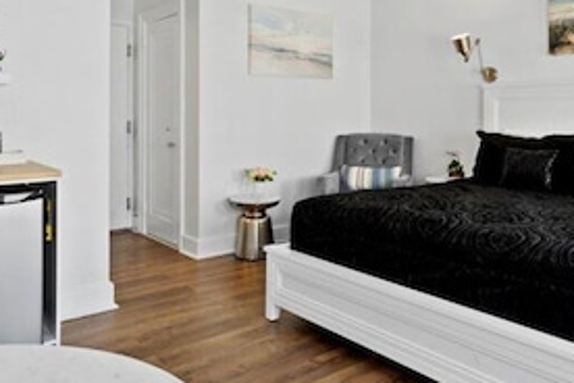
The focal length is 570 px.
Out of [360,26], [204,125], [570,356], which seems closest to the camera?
[570,356]

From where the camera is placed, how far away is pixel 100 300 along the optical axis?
11.9 feet

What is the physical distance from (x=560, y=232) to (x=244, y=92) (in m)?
3.15

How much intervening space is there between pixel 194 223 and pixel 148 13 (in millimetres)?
2056

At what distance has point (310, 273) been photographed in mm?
3066

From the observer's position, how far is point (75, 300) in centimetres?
353

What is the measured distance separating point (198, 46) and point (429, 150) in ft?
7.51

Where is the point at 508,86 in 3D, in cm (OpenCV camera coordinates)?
(179, -85, 433)

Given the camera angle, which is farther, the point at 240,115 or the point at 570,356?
the point at 240,115

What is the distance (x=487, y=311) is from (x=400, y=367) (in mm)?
685

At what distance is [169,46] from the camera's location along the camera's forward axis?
500cm

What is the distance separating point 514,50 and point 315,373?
3.07m

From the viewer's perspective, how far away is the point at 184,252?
4.97 meters

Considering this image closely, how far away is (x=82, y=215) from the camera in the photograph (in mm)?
3524

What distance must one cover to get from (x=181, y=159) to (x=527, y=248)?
3.39 m

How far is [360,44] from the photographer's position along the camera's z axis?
561 cm

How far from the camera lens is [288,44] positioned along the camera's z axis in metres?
5.05

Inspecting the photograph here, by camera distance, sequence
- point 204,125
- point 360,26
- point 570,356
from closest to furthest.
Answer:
point 570,356 → point 204,125 → point 360,26

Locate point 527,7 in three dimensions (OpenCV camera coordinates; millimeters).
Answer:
(1937, -1482, 4233)

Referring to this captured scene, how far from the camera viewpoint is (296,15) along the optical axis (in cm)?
507

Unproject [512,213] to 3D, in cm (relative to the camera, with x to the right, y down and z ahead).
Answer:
(110, 9, 269)

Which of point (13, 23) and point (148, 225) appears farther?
point (148, 225)

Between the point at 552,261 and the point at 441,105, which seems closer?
the point at 552,261
